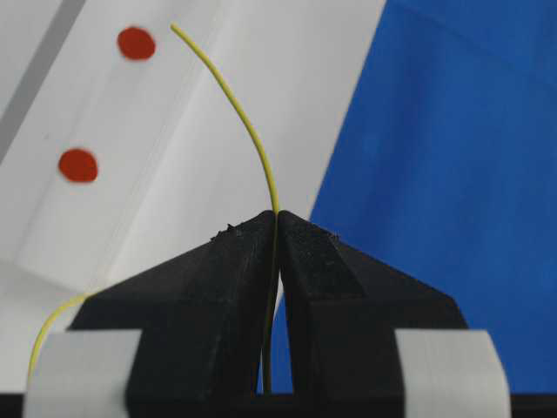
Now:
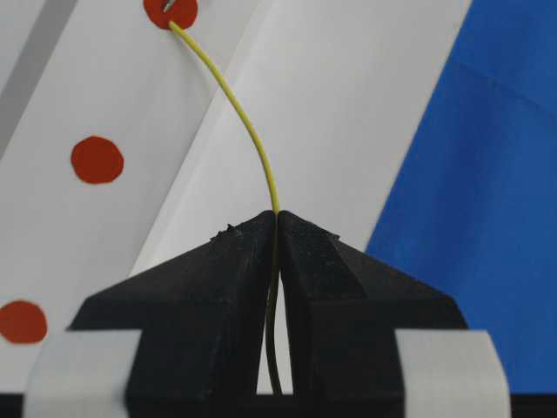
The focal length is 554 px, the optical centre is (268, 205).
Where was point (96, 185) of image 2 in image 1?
[134, 64]
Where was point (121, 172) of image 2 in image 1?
[153, 56]
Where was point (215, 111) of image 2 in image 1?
[218, 22]
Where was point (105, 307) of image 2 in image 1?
on the gripper
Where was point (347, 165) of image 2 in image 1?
[319, 71]
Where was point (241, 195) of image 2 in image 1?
[240, 89]
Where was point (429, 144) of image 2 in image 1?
[379, 63]
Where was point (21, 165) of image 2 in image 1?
[79, 47]
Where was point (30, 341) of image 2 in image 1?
[84, 180]
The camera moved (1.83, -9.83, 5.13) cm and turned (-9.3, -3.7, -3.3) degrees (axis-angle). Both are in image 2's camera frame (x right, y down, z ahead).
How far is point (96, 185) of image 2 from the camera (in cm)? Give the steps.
Match in image 1: (134, 64)
Lens distortion: small
Corrected for the turn = (134, 64) rotated by (9.3, 3.7, 3.3) degrees = (176, -41)
Disparity in y = -41 − 185 = -226 px
Pixels from centre = -41 − 205 = -246 px
Depth = (focal length × move down − pixels from centre × move ahead) ÷ disparity = (554 × (-9.83) − (-246) × 5.13) ÷ (-226) = (-5445.82 − (-1261.98)) ÷ (-226) = -4183.84 ÷ (-226) = 18.5 cm
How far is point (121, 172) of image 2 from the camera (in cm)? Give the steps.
Match in image 1: (153, 56)
Lens distortion: small
Corrected for the turn = (153, 56) rotated by (9.3, 3.7, 3.3) degrees = (196, -49)
Disparity in y = -49 − 172 = -221 px
Pixels from centre = -49 − 205 = -254 px
Depth = (focal length × move down − pixels from centre × move ahead) ÷ disparity = (554 × (-9.83) − (-254) × 5.13) ÷ (-221) = (-5445.82 − (-1303.02)) ÷ (-221) = -4142.8 ÷ (-221) = 18.7 cm
